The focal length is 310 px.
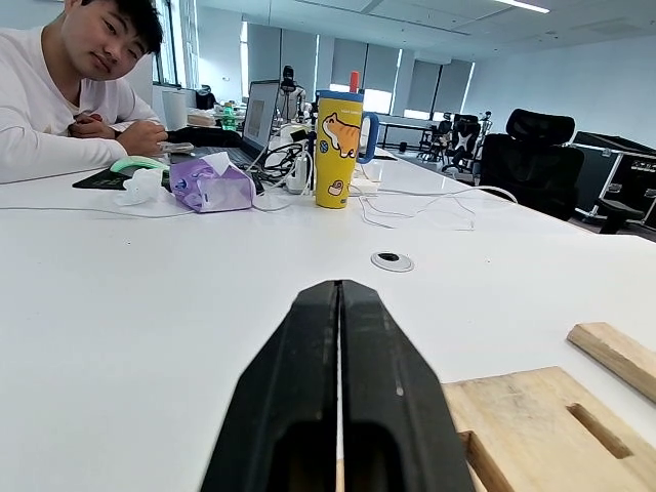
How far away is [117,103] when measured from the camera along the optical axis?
0.972m

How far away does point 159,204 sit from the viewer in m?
0.543

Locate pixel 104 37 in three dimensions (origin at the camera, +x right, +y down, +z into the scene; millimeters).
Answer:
(-539, -540, 719)

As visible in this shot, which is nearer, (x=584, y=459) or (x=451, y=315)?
(x=584, y=459)

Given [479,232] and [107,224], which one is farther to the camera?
[479,232]

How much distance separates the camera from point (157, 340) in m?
0.242

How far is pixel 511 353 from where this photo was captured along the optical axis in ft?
0.899

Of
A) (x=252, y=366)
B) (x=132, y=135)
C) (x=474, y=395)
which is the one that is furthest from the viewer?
(x=132, y=135)

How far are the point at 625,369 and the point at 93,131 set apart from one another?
1.138m

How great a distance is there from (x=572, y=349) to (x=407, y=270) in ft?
0.601

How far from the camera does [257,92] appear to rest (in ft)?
3.384

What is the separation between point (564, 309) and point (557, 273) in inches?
4.60

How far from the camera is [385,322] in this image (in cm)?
7.3

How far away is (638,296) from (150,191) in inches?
29.93

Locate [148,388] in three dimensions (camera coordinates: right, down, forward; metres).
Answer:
(-0.121, 0.078, 0.202)

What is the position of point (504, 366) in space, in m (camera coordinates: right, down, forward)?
(0.140, 0.081, 0.258)

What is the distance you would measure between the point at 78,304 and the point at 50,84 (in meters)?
0.815

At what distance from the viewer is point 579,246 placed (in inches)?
22.58

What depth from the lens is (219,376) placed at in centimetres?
21.7

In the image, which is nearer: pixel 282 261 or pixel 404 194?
pixel 282 261

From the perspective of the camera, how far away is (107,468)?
0.157 metres

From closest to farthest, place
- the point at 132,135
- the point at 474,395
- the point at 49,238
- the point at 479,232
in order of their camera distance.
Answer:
the point at 474,395
the point at 49,238
the point at 479,232
the point at 132,135

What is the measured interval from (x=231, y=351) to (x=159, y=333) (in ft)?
0.204
